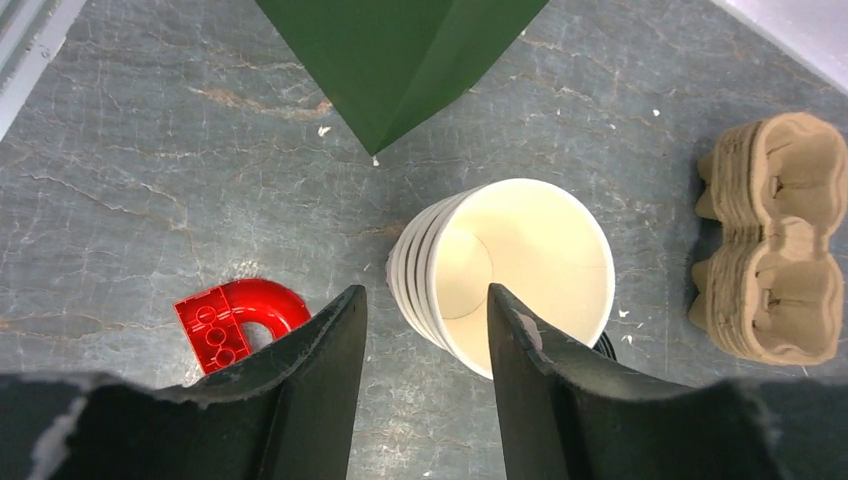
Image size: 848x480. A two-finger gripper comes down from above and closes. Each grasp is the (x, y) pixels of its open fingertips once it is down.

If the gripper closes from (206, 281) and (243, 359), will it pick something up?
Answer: Yes

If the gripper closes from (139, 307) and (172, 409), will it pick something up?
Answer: No

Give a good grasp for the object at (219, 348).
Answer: [[214, 269], [247, 366]]

